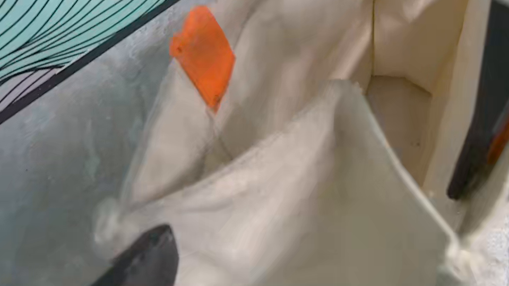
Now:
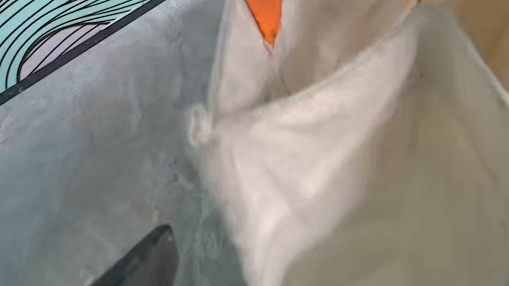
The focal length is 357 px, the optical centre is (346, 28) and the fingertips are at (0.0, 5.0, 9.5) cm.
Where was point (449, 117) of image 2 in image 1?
[368, 171]
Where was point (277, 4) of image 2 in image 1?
[226, 65]
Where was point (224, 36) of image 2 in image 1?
[153, 119]
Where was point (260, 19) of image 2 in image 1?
[202, 87]
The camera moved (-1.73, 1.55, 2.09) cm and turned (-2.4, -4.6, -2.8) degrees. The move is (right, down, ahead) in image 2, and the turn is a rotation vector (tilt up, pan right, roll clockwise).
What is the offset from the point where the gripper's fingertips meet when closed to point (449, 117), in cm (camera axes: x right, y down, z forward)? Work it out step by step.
Same point in image 1: (368, 171)
Lens distortion: small
Corrected for the turn = (368, 171) rotated by (2.4, 4.6, 2.8) degrees = (390, 156)
Shift in x = 390 - 449 = -59 px
Pixels from centre = 390 - 346 = 44 px
Depth = (focal length * move right - pixels from centre * move ahead) / shift = (357 * (-1.73) - 44 * 2.09) / (-59) = (-617.61 - 91.96) / (-59) = -709.57 / (-59) = 12.0 cm
Right of the camera: about 3.5 cm
Down from the camera: about 2.8 cm
From the fingertips = (right, down, depth) - fingertips = (3.5, 2.8, 12.0) - (0.0, 5.0, 9.5) = (3.5, -2.2, 2.5) cm
Between the fingers? no
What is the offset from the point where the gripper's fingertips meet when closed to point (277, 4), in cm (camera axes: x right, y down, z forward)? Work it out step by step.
Same point in image 1: (226, 65)
Lens distortion: small, but non-square pixels can throw off triangulation
Estimated depth: about 17.4 cm
Right of the camera = (x - centre x) * depth / focal length = (277 - 346) * 17.4 / 357 = -3.4 cm
Down from the camera = (y - centre y) * depth / focal length = (4 - 28) * 17.4 / 357 = -1.2 cm
From the fingertips = (right, down, depth) - fingertips = (-3.4, -1.2, 17.4) - (0.0, 5.0, 9.5) = (-3.4, -6.2, 7.9) cm
Between the fingers? no
